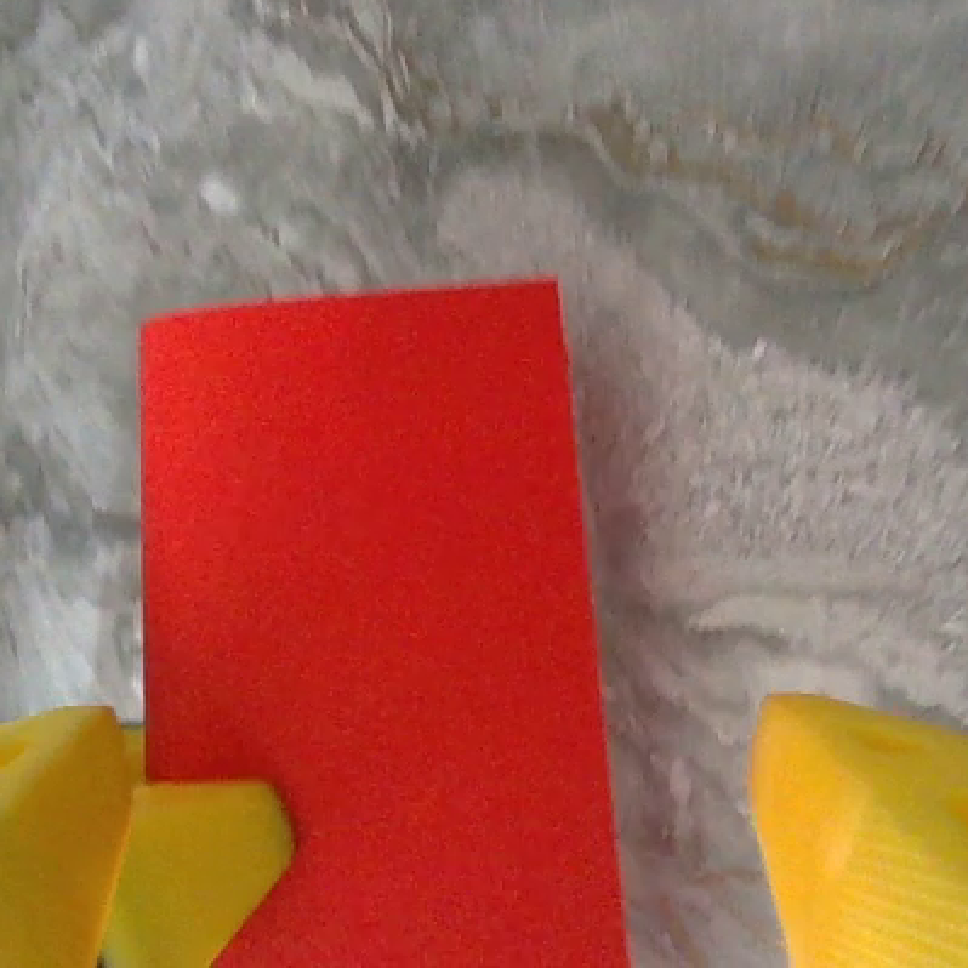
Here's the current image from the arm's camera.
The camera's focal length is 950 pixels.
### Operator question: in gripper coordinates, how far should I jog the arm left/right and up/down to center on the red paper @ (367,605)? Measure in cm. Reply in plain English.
Go 1.3 centimetres left and 4.4 centimetres down.

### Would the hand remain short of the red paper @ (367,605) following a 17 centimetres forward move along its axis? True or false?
false

